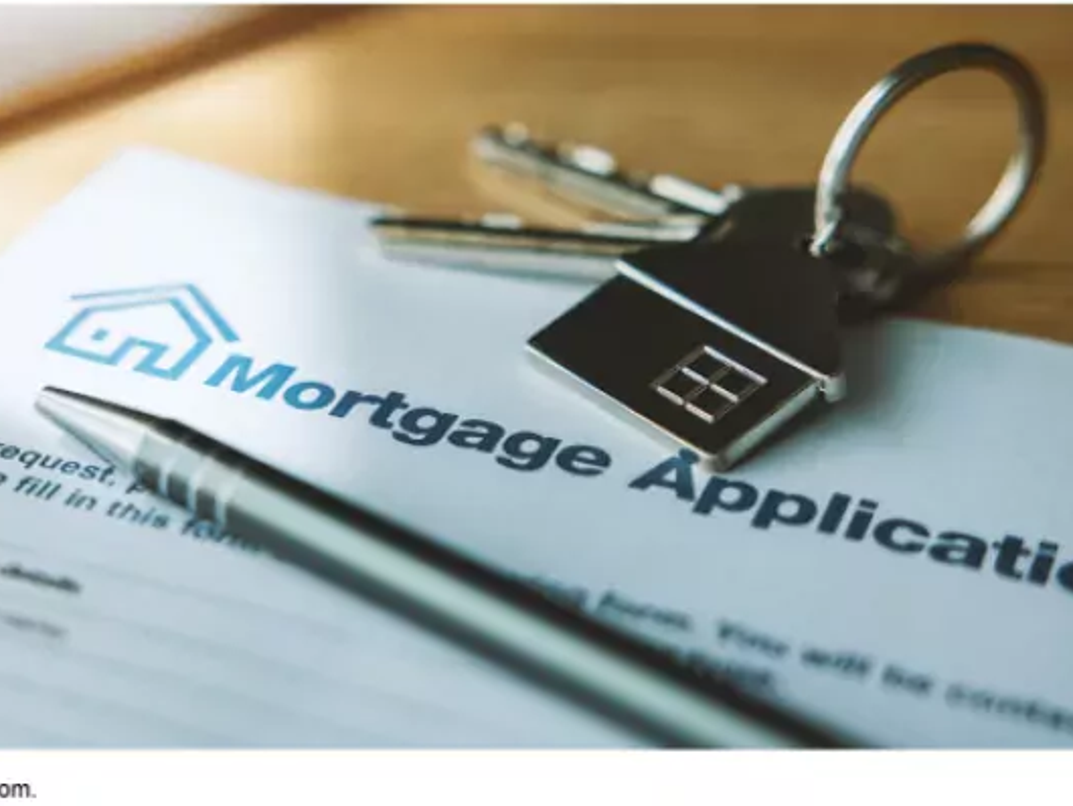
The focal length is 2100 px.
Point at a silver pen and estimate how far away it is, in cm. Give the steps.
Location: (430, 582)
Edge pixels: (41, 399), (837, 746)
Size in pixels = √((837 - 41)² + (746 - 399)²) = 868 px
Physical size ≈ 8.4 cm
Depth = focal length · physical size / size in pixels = 2100 · 8.4 / 868 = 20.3 cm
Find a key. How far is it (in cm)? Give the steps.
Location: (606, 237)
Edge pixels: (383, 250), (893, 213)
Size in pixels = √((893 - 383)² + (250 - 213)²) = 511 px
Physical size ≈ 6.1 cm
Depth = focal length · physical size / size in pixels = 2100 · 6.1 / 511 = 25.1 cm
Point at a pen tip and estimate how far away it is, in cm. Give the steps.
Location: (96, 424)
Edge pixels: (39, 393), (138, 446)
Size in pixels = √((138 - 39)² + (446 - 393)²) = 112 px
Physical size ≈ 1.2 cm
Depth = focal length · physical size / size in pixels = 2100 · 1.2 / 112 = 22.5 cm
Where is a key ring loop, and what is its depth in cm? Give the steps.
Location: (899, 90)
Edge pixels: (816, 203), (1043, 96)
Size in pixels = √((1043 - 816)² + (203 - 96)²) = 251 px
Physical size ≈ 2.9 cm
Depth = focal length · physical size / size in pixels = 2100 · 2.9 / 251 = 24.3 cm
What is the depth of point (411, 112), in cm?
29.0
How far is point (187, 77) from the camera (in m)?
0.299
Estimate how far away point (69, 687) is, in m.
0.202
